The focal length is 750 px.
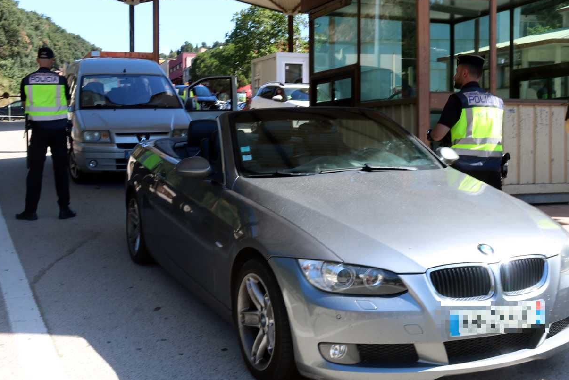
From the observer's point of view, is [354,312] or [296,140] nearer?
[354,312]

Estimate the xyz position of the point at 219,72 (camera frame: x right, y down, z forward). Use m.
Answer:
(-6.38, -11.49, 73.05)

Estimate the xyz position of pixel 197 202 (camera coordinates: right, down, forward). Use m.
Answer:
(-0.55, 0.08, 4.79)

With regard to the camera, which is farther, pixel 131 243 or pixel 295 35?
pixel 295 35

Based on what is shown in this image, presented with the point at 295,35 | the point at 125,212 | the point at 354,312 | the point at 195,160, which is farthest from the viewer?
the point at 295,35

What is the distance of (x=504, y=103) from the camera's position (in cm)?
961

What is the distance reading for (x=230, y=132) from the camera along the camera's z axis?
4971mm

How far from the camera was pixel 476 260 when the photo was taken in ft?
11.4

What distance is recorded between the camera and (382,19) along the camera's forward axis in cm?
990

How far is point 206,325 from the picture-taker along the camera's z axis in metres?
4.86

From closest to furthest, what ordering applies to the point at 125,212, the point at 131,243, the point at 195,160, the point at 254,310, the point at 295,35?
the point at 254,310 → the point at 195,160 → the point at 131,243 → the point at 125,212 → the point at 295,35

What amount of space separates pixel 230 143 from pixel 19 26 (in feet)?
195

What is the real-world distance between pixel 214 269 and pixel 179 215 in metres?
0.82

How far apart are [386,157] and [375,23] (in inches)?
218

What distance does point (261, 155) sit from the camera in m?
4.79

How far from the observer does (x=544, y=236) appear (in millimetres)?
3803

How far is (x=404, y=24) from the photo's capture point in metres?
9.31

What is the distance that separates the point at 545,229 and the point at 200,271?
2.05 metres

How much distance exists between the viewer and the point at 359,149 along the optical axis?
16.7ft

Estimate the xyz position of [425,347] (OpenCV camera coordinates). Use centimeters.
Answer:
(63, 70, 337)

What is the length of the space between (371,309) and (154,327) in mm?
1941

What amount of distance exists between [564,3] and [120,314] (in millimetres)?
7693

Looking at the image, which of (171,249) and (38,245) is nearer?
(171,249)
